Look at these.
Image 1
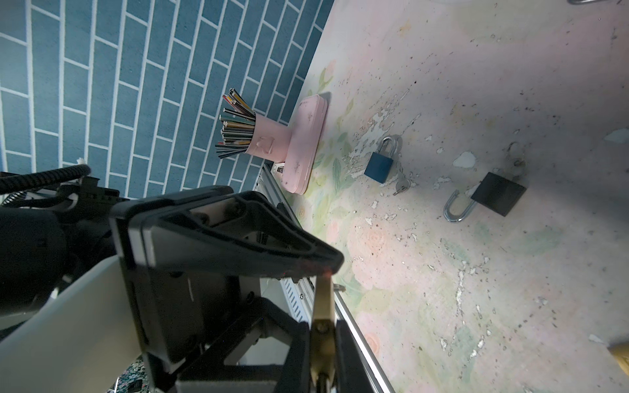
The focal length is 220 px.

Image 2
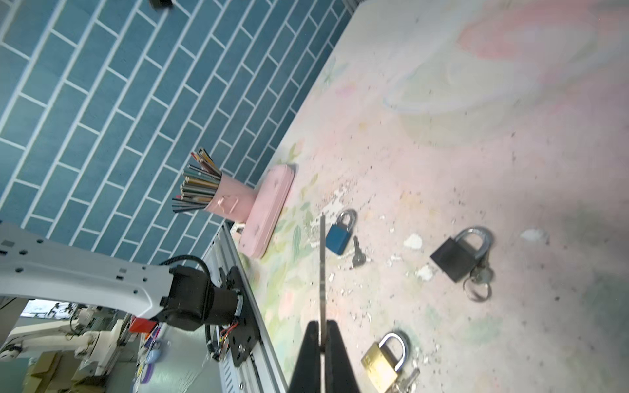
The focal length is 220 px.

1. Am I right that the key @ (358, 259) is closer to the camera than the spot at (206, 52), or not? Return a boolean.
True
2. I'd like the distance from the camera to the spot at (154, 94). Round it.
~51 cm.
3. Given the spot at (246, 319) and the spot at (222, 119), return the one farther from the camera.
The spot at (222, 119).
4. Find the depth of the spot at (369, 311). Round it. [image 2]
~26 cm.
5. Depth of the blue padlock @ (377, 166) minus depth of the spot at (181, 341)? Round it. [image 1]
~21 cm.
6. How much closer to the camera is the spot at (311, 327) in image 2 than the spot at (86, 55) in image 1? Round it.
36 cm.
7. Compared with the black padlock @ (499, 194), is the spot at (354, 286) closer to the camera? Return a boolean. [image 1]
False
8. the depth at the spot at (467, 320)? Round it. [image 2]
~20 cm.
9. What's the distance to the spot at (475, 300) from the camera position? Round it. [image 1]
~21 cm.
